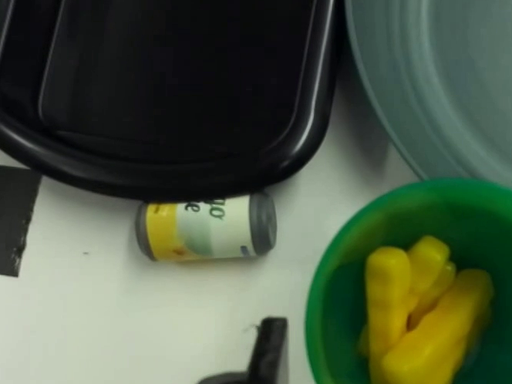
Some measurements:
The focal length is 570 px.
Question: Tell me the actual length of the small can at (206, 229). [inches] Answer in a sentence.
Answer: The real-world length of the small can at (206, 229) comes to approximately 2.2 in.

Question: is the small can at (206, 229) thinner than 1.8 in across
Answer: yes

